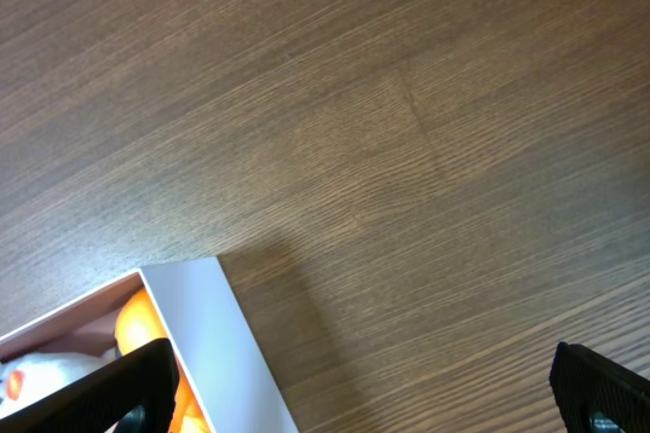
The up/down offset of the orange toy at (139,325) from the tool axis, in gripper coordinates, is 10.0 cm down.
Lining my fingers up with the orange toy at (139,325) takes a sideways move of 15.3 cm to the left.
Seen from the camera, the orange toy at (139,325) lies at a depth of 25.3 cm.
